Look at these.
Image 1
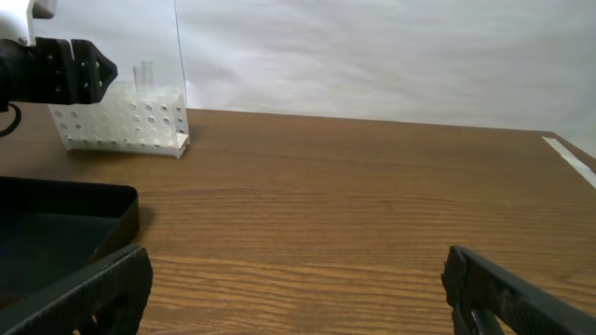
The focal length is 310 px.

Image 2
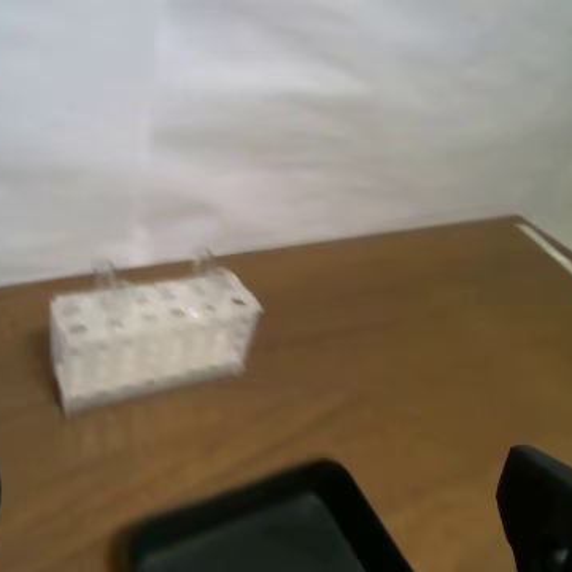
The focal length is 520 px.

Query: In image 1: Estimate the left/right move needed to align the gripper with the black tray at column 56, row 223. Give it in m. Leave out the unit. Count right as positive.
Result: -0.267
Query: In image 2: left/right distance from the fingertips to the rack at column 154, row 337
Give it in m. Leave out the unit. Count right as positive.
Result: -0.099
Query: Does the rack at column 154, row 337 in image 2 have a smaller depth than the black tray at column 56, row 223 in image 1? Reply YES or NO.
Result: NO
